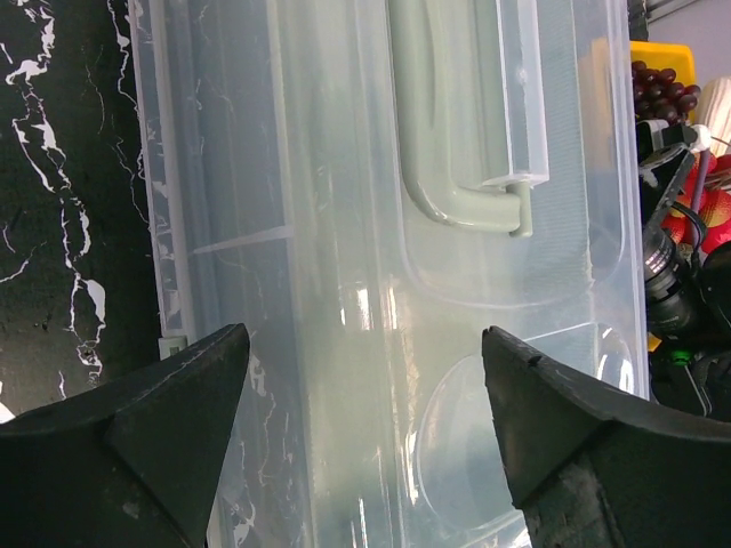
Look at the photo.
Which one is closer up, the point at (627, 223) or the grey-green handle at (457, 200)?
grey-green handle at (457, 200)
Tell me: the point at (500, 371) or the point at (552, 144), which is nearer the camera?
point at (500, 371)
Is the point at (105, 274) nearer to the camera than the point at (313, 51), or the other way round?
point at (313, 51)
